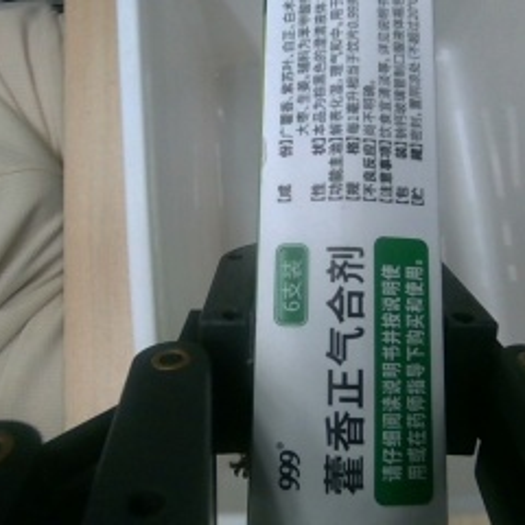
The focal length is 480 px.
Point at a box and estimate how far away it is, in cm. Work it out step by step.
Position in the image: (348, 165)
Opposite edges: (259, 262), (440, 262)
Apparent span = 440 - 259 = 181 px
Actual span ≈ 2.8 cm
Distance = focal length * actual span / apparent span = 480 * 2.8 / 181 = 7.4 cm
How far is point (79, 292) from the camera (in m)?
0.280
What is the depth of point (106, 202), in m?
0.287
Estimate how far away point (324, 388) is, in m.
0.071
